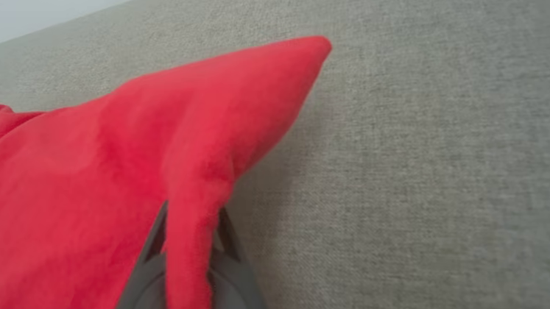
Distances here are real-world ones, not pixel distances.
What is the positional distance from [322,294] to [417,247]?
29mm

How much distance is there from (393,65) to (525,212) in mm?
71

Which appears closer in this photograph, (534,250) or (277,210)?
(534,250)

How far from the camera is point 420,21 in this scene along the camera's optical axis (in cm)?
16.8

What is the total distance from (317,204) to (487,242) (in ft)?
0.149

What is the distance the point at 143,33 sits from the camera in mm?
241

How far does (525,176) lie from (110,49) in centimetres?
23.6

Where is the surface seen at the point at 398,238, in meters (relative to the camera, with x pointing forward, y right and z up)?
(0.110, 0.034, -0.024)

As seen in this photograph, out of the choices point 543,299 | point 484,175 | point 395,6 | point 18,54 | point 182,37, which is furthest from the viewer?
point 18,54

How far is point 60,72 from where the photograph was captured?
23.9 cm

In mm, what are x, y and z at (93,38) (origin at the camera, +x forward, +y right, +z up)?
(264, -139, 91)

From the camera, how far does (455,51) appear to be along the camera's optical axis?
0.497 feet

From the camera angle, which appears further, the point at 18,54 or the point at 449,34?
the point at 18,54

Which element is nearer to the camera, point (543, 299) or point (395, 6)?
point (543, 299)

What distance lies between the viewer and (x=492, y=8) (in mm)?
163

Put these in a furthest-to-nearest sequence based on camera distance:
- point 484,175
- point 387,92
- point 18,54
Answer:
point 18,54
point 387,92
point 484,175

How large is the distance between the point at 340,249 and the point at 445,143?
0.048 metres

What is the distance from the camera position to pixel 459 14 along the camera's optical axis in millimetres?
166

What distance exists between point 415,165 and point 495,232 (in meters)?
0.028

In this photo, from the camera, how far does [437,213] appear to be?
4.42 inches

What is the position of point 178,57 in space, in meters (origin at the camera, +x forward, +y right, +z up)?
(0.202, -0.055, 0.055)

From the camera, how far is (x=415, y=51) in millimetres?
157

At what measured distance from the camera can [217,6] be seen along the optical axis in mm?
235
